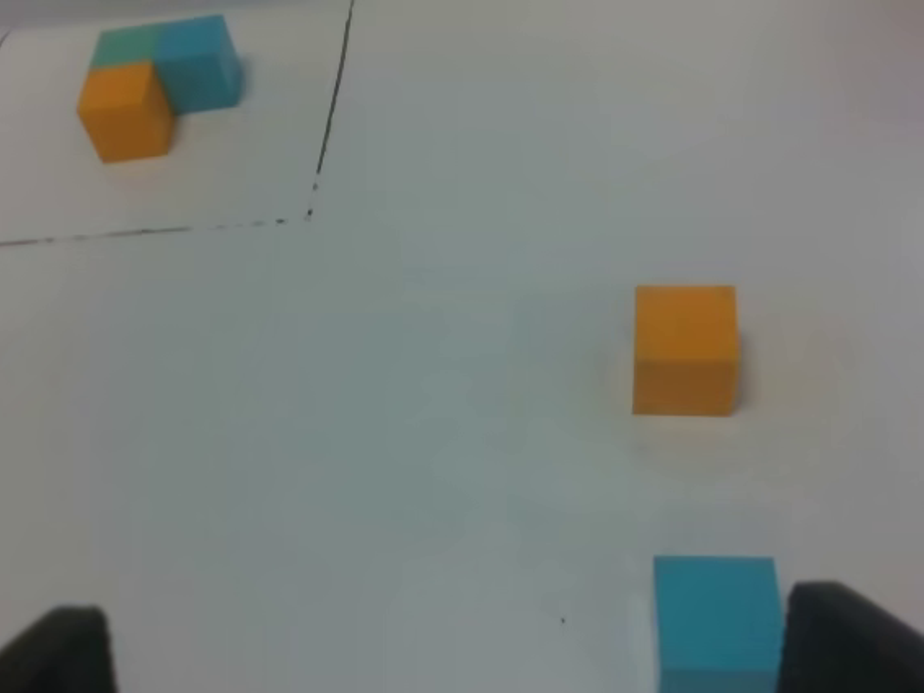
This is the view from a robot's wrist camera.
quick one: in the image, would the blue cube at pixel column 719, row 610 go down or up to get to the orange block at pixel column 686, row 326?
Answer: Up.
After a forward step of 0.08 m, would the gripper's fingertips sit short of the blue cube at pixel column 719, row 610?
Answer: Yes.
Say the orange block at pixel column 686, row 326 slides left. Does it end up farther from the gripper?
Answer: No.
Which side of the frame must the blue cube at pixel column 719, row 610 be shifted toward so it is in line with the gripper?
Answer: Left.
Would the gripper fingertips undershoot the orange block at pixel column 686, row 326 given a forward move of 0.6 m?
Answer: No.
